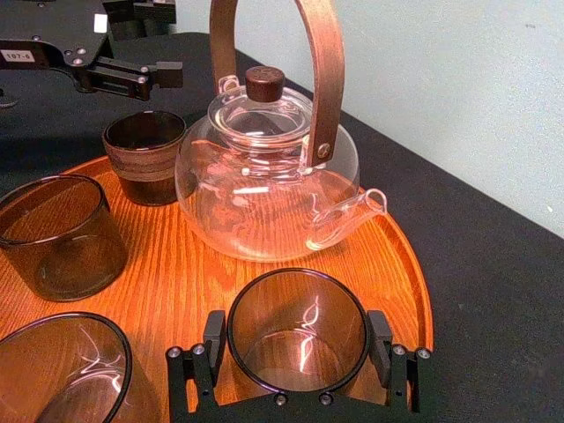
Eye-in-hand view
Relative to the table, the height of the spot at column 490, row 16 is 141 mm.
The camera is 205 mm above the table.
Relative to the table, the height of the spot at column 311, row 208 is 60 mm.
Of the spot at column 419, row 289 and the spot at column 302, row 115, the spot at column 302, row 115 is higher.
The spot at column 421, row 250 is 0 mm above the table.
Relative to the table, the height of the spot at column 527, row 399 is 0 mm.
